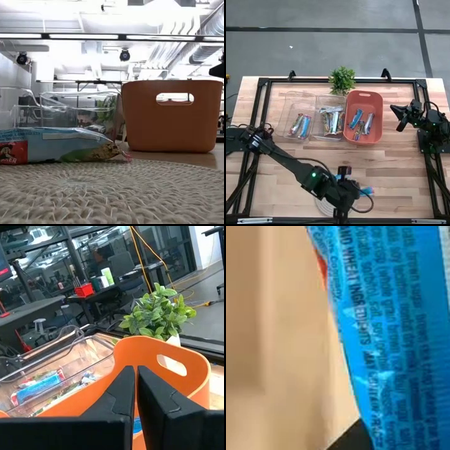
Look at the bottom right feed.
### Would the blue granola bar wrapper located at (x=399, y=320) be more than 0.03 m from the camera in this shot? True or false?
True

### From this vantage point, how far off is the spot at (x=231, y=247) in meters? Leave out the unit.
0.364

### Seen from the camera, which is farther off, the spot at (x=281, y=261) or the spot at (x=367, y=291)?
spot at (x=281, y=261)

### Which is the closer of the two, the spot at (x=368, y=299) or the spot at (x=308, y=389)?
spot at (x=368, y=299)

